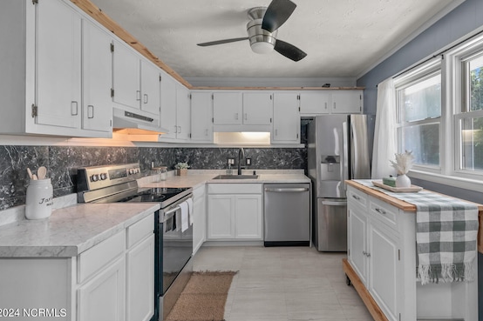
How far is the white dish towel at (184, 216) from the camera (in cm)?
244.7
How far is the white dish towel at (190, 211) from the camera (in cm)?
267.4
